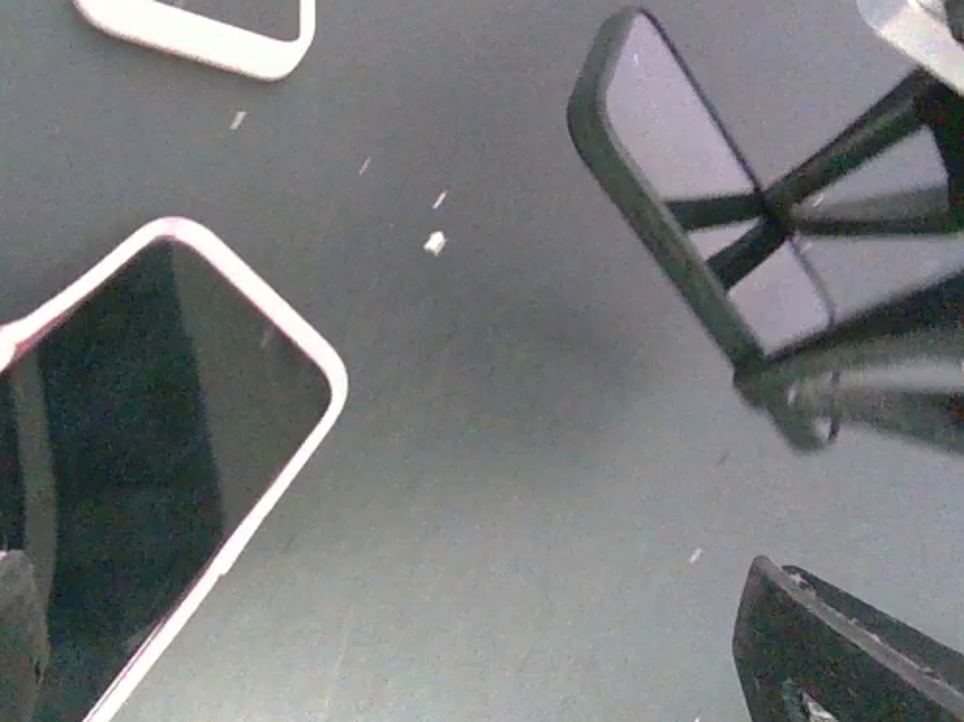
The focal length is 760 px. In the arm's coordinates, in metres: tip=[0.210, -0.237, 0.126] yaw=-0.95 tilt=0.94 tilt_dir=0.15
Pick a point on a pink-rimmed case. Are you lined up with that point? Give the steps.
Pink-rimmed case: at (228, 398)
Spot straight below the gripper: (157, 616)
Error right in the picture ≈ 0.012 m
Error up in the picture ≈ 0.055 m
Picture right, in the arm's axes = (cos(yaw), sin(yaw)) = (cos(-0.95), sin(-0.95)) = (0.582, -0.813)
Picture up, in the arm's axes = (-sin(yaw), cos(yaw)) = (0.813, 0.582)
Move = error right × picture right + error up × picture up = 0.012 × (0.582, -0.813) + 0.055 × (0.813, 0.582) = (0.052, 0.022) m
Goal = tip + move = (0.210, -0.237) + (0.052, 0.022) = (0.262, -0.215) m
Length of the move = √(0.052² + 0.022²) = 0.056 m
Lined up (within 0.02 m)? 0.056 ≥ 0.02, so no
